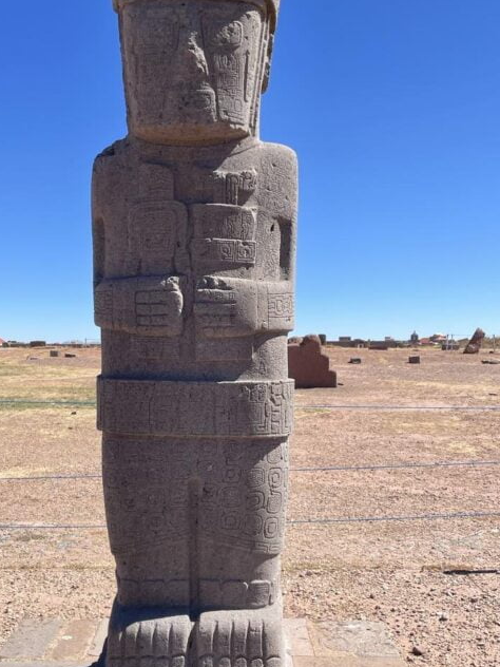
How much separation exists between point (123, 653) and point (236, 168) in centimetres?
203

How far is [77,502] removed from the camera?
8216mm

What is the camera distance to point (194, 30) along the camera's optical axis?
10.0 ft

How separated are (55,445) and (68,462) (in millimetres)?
1479

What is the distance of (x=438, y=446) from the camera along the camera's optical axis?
11718mm

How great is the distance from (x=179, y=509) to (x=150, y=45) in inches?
73.5

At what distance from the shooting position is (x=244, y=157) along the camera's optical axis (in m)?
3.26

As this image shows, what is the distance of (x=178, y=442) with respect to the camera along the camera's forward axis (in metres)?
3.17

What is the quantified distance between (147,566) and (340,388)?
16425 millimetres

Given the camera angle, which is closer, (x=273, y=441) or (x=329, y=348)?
(x=273, y=441)

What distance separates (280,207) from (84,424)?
11.4 meters

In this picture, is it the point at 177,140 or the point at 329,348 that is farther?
the point at 329,348

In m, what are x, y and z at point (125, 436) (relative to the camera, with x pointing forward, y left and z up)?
(3.20, 0.52, -0.43)

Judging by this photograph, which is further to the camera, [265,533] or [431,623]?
[431,623]

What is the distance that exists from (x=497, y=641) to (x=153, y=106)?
3.73 metres

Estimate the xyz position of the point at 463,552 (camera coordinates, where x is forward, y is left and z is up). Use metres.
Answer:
(6.62, -1.79, -1.84)

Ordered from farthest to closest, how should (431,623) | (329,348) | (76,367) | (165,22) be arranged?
(329,348) > (76,367) > (431,623) > (165,22)

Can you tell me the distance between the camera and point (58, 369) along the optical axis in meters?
24.3

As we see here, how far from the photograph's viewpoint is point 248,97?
319 centimetres

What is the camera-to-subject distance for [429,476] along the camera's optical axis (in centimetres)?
970

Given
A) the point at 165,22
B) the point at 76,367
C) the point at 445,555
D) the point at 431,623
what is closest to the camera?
the point at 165,22

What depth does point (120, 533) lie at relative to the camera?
10.5 ft

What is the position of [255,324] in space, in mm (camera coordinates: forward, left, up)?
(3193, -22, 36)
